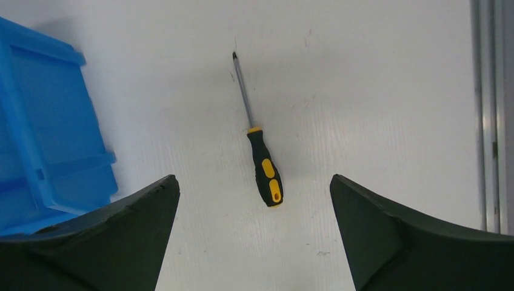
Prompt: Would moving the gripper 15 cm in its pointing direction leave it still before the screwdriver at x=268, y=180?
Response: no

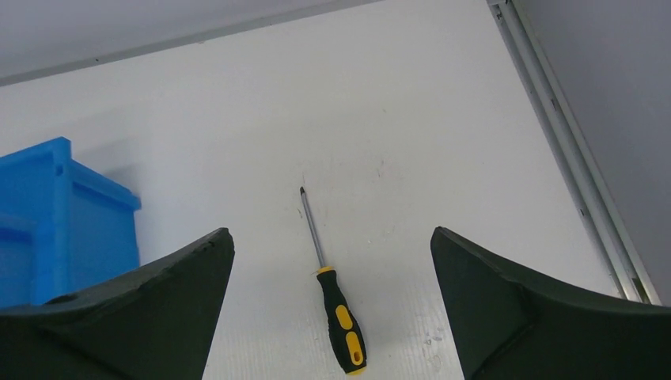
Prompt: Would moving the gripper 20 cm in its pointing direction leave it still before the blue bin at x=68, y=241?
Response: no

